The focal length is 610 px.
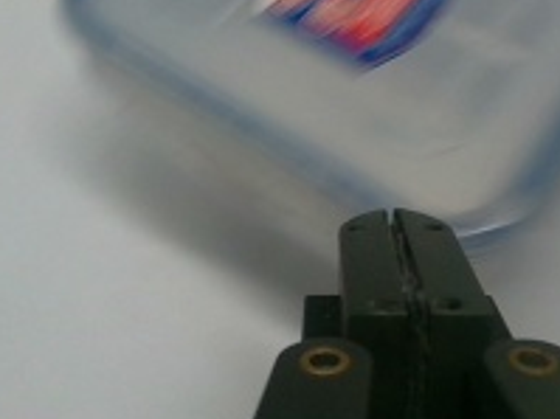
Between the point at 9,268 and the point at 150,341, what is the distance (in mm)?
49

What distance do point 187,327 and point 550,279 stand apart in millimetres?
102

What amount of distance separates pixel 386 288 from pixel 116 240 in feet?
0.393

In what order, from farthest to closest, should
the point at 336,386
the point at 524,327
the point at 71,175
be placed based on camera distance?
the point at 71,175 > the point at 524,327 > the point at 336,386

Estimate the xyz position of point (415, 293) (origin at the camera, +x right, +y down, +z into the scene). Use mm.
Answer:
(19, 12, 83)

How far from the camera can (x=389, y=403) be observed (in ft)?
0.253

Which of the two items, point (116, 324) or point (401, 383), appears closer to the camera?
point (401, 383)

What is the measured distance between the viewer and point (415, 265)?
0.088m

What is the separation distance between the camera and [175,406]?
16.4 cm

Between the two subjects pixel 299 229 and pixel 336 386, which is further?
pixel 299 229

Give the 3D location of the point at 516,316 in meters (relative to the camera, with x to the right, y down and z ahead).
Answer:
(0.066, 0.030, 0.164)

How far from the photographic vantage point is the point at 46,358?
17.3 cm

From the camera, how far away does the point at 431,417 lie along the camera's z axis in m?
0.075

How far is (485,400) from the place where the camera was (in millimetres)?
67

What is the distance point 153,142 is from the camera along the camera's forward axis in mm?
199

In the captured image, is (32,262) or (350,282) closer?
(350,282)

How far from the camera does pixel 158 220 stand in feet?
0.614

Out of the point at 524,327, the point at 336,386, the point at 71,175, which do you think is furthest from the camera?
the point at 71,175

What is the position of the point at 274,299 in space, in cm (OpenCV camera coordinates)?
(-0.1, 2.5, 17.4)

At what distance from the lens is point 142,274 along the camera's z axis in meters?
0.180

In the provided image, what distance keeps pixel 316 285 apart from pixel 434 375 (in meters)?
0.099

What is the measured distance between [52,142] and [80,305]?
5.7 centimetres
